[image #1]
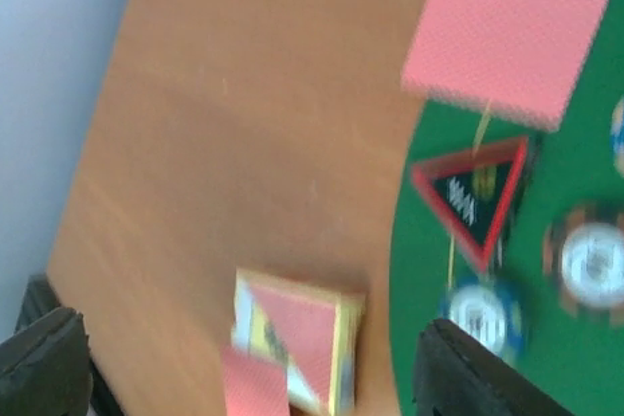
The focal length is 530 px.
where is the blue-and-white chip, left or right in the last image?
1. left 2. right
2
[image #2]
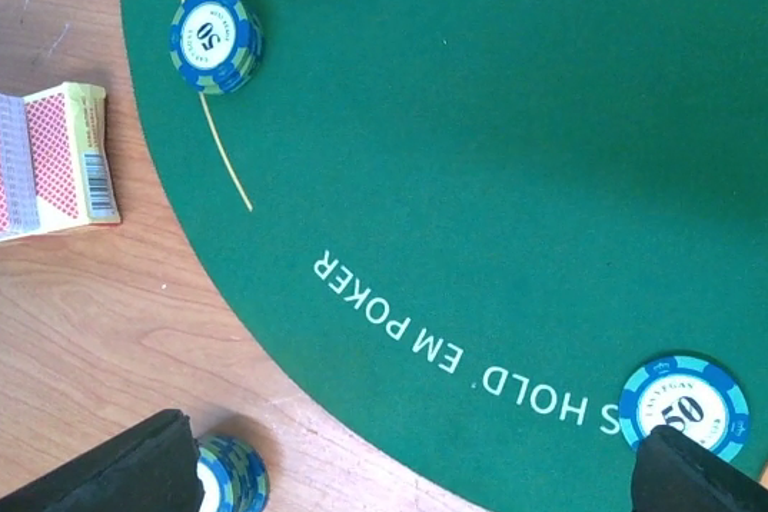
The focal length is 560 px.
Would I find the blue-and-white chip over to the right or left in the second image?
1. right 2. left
1
